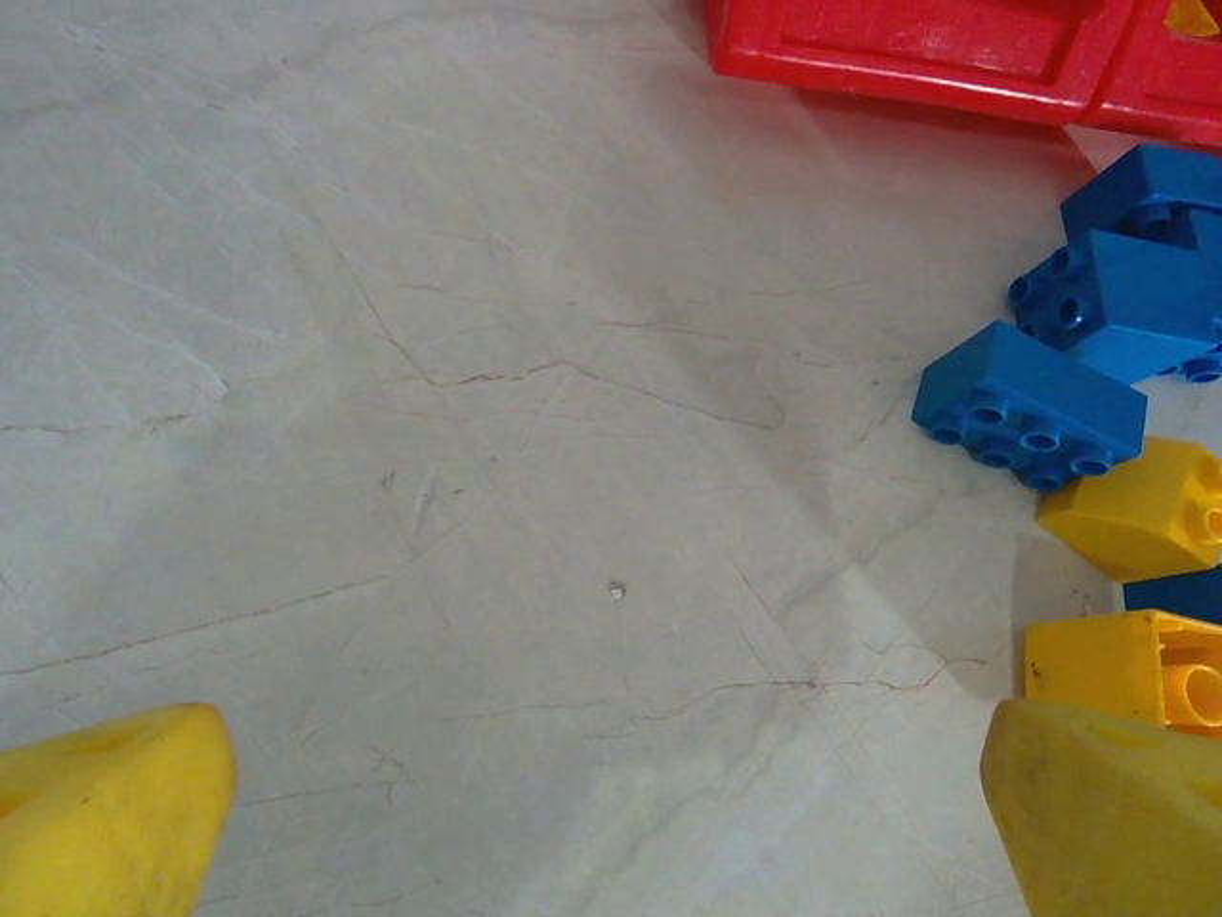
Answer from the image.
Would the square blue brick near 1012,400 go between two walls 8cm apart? Yes
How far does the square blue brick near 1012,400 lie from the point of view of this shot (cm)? 19.0cm
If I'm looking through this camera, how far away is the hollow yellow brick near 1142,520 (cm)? 19.5cm
